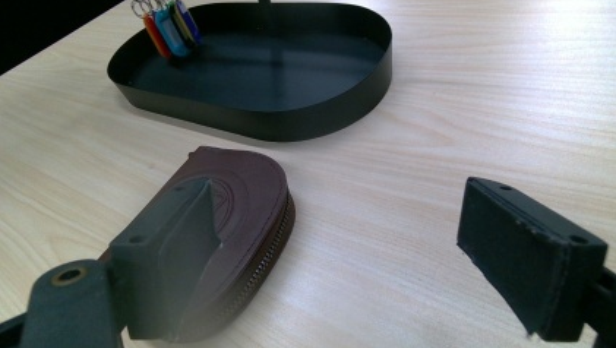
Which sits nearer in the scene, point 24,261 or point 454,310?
point 454,310

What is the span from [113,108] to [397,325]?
329 mm

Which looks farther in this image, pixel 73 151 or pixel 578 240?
pixel 73 151

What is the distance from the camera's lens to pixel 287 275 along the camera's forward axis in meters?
0.169

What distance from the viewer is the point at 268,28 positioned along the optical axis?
344mm

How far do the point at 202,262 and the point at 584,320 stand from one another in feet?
0.301

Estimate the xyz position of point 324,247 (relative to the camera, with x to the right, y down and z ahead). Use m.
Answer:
(0.009, 0.041, 0.175)

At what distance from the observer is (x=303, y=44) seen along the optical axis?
31.5cm

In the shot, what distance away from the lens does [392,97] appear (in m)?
0.242

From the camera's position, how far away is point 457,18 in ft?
0.961

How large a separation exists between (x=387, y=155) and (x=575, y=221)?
10.2 cm

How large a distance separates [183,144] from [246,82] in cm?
8.3

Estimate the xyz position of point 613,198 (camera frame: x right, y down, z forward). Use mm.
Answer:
(153, 12, 158)

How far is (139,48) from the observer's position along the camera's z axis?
36.0 centimetres

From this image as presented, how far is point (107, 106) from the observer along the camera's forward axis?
1.084 ft

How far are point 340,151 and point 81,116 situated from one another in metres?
0.284

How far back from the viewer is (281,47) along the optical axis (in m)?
0.322

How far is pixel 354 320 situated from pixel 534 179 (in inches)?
4.94

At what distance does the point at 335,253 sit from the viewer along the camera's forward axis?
171 mm

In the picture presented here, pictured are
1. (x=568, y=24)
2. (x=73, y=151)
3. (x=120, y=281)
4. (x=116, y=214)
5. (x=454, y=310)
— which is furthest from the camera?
(x=73, y=151)

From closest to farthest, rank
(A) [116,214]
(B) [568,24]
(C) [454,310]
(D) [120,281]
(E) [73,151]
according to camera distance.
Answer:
(D) [120,281] → (C) [454,310] → (A) [116,214] → (B) [568,24] → (E) [73,151]

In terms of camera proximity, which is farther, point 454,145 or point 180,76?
point 180,76

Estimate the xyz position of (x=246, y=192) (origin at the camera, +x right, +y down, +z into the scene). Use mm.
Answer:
(-34, 10, 178)
